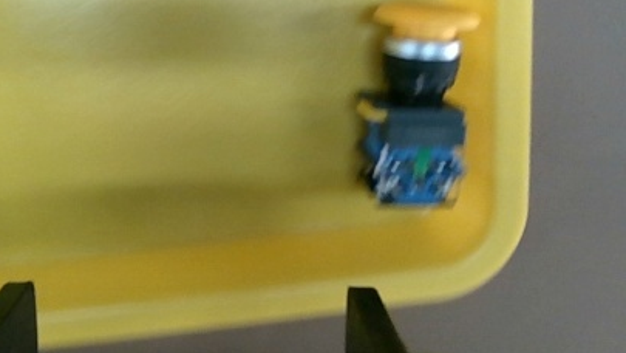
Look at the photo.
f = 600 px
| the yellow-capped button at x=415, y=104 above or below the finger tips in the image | above |
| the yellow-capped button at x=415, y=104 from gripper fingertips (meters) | 0.120 |
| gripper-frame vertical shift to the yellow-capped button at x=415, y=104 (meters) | up: 0.045 |
